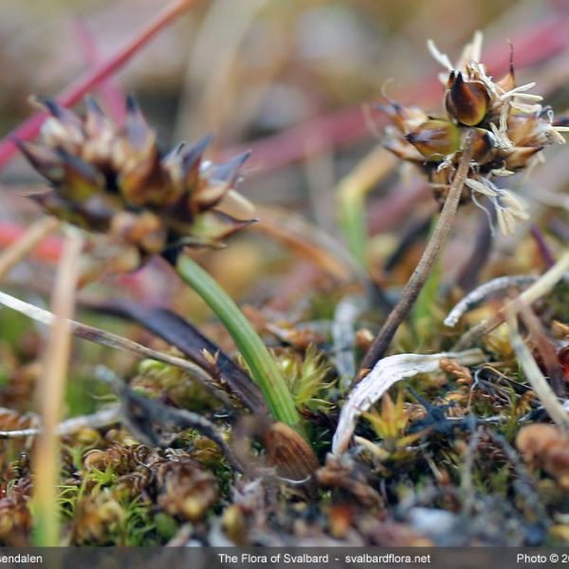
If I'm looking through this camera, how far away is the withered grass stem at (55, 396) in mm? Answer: 56 millimetres
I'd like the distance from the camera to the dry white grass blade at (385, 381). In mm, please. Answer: 63 millimetres
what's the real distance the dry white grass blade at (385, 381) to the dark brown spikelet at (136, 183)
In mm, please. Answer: 20 millimetres
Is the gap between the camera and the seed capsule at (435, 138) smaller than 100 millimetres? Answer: yes
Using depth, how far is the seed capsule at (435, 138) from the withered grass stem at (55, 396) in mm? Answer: 27 millimetres
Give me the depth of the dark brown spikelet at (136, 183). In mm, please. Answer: 55 millimetres
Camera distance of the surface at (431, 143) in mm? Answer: 63 millimetres
